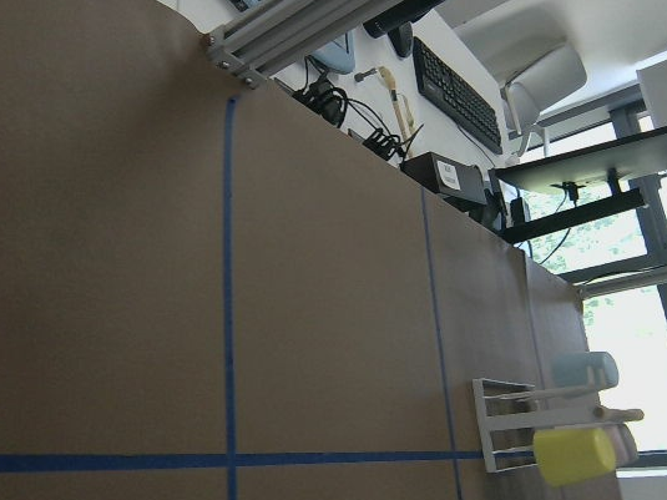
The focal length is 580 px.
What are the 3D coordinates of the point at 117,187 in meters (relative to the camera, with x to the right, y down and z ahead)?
(-0.168, -0.049, 0.450)

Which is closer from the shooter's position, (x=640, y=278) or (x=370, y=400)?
(x=370, y=400)

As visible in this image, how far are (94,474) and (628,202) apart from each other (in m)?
1.161

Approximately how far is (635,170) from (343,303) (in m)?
0.871

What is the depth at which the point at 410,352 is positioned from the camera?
74.5 cm

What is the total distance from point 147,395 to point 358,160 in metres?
0.441

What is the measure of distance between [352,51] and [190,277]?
25.15 inches

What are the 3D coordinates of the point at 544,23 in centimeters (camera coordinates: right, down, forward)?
(85.3, -92.0, 236.2)

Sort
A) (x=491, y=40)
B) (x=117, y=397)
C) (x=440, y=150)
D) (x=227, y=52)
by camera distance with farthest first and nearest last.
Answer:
1. (x=491, y=40)
2. (x=440, y=150)
3. (x=227, y=52)
4. (x=117, y=397)

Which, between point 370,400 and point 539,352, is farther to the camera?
point 539,352

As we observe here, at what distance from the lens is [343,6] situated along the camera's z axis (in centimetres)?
51.2

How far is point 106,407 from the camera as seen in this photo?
1.301ft

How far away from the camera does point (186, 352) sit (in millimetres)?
463

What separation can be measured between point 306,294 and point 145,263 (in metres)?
0.196

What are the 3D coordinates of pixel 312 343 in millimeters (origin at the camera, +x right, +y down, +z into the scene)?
(-22, 96, 592)

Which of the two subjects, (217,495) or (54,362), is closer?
(54,362)

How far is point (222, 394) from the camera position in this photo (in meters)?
0.481

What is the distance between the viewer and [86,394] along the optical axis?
388 mm

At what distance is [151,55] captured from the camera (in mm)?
512

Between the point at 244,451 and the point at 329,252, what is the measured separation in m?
0.250

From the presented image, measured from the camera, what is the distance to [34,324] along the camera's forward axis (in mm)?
371

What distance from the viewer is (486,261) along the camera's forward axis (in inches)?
41.01

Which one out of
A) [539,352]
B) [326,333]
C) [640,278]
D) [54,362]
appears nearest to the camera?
[54,362]
